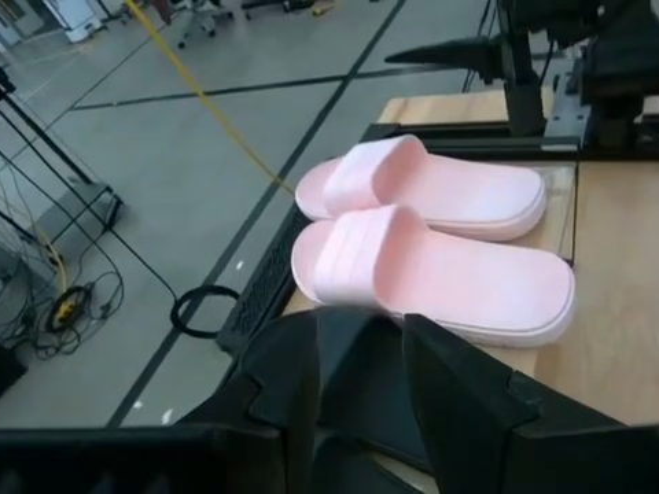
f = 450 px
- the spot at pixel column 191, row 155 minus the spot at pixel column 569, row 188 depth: 2.45 m
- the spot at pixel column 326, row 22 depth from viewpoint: 3.41 m
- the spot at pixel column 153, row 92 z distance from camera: 3.76 m
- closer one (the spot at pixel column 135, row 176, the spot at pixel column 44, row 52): the spot at pixel column 135, row 176
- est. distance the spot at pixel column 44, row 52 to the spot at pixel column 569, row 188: 6.68 m
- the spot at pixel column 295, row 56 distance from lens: 3.21 m
